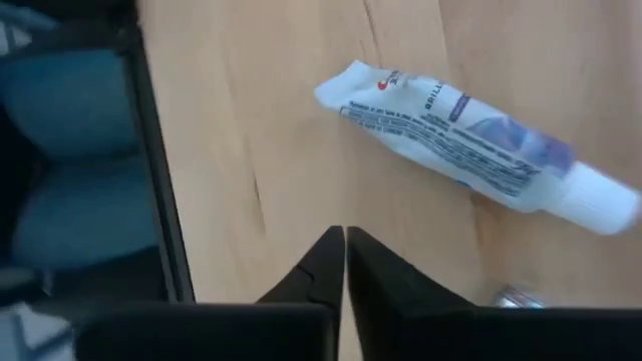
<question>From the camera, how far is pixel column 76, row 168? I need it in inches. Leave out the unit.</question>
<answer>17.1</answer>
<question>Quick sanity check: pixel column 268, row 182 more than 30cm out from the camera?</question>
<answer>no</answer>
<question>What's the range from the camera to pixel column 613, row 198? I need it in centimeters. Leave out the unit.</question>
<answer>9.6</answer>
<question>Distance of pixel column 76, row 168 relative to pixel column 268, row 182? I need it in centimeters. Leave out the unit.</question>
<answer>40.9</answer>
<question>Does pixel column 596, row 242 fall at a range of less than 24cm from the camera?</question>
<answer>yes</answer>
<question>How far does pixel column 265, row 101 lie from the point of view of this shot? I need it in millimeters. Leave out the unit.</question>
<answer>152</answer>
